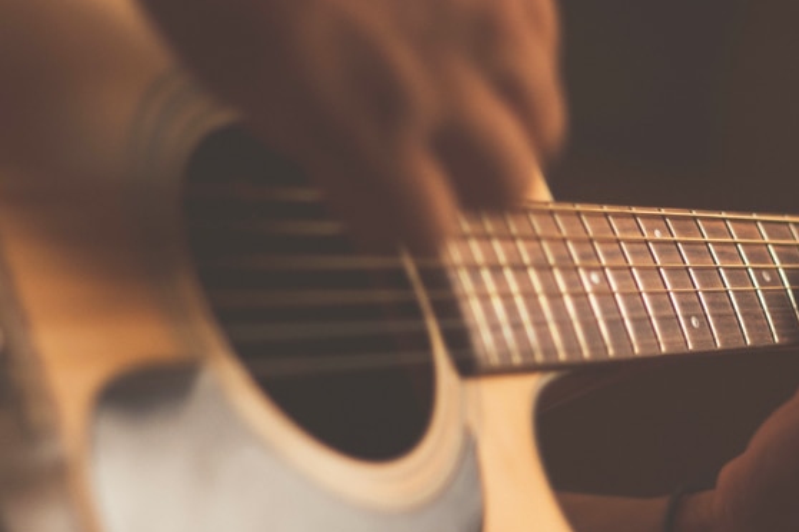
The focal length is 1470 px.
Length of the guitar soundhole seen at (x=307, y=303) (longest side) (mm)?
about 104 millimeters

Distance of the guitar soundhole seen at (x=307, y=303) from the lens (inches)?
about 16.0 inches

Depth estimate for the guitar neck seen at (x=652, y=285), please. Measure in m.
about 0.497 meters

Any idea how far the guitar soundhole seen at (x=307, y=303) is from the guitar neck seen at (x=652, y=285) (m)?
about 0.137 meters

